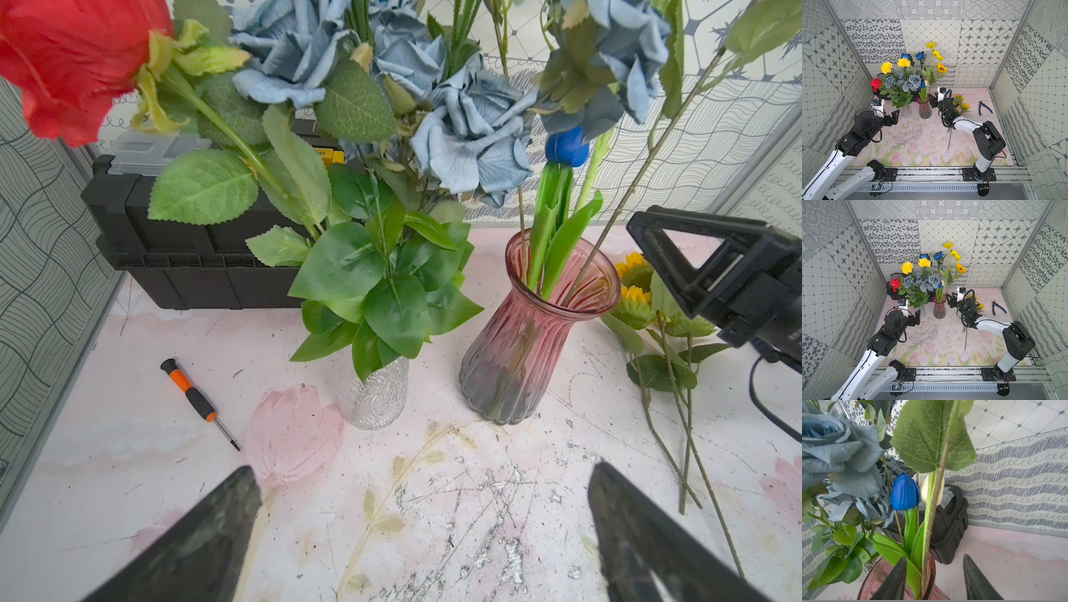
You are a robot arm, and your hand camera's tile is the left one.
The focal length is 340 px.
Am I, at my fingertips, closer than 600 millimetres to the small orange screwdriver at (196, 401)? True or false?
=> True.
